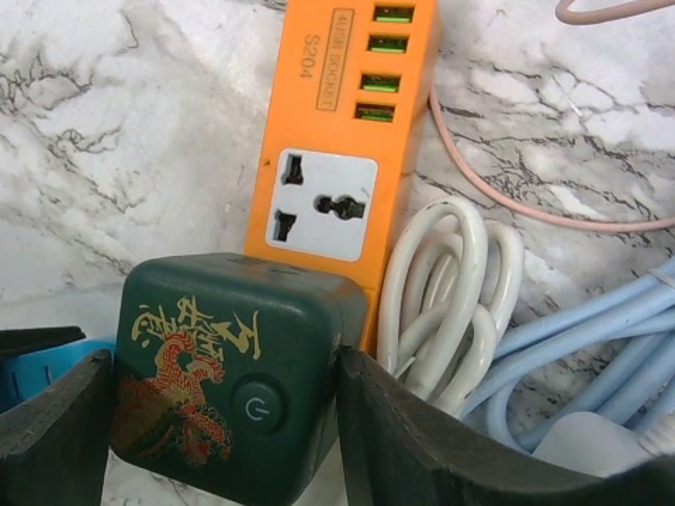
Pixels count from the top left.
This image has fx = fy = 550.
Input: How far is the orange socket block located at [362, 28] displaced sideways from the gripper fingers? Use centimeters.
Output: Right by 3.9 centimeters
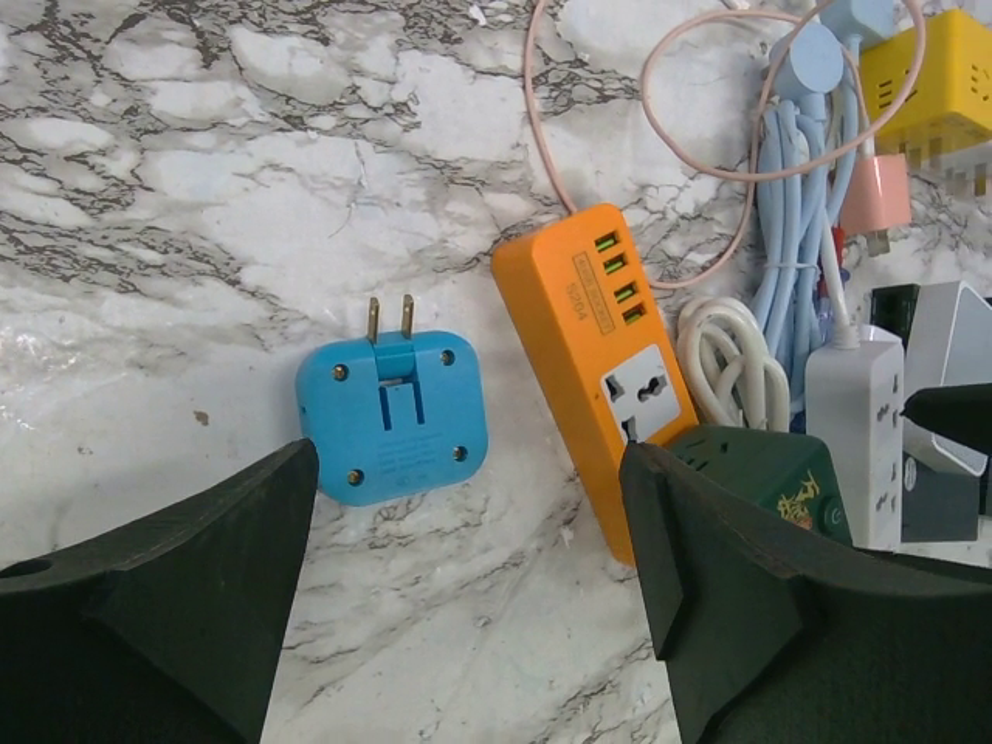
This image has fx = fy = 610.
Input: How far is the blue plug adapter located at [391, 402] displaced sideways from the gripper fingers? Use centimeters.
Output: Left by 3.2 centimeters
